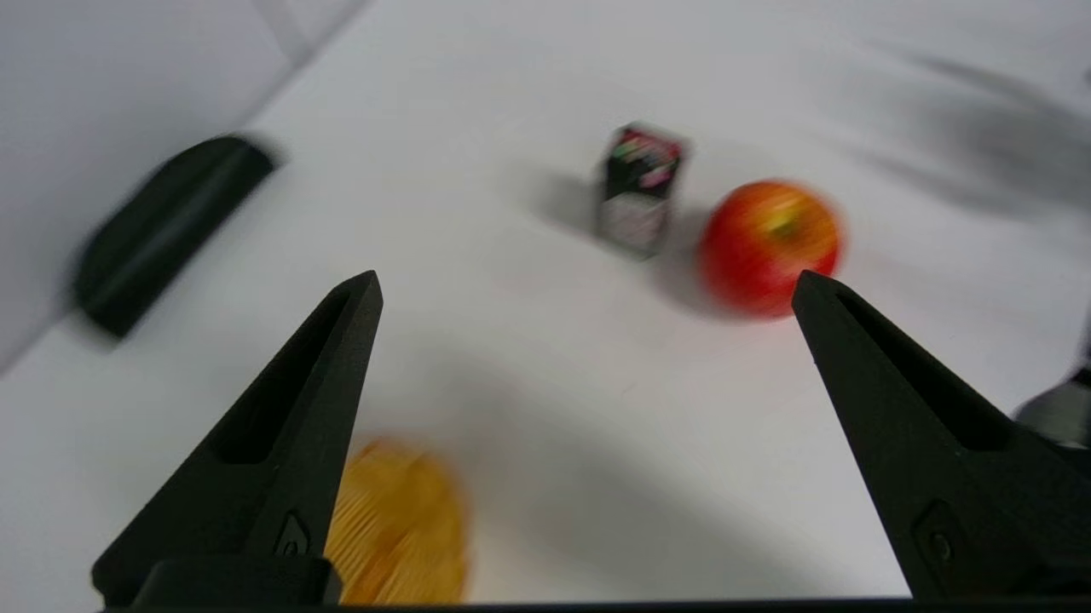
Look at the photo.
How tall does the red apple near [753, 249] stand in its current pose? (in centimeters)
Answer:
The red apple near [753, 249] rises 6.7cm from the work surface.
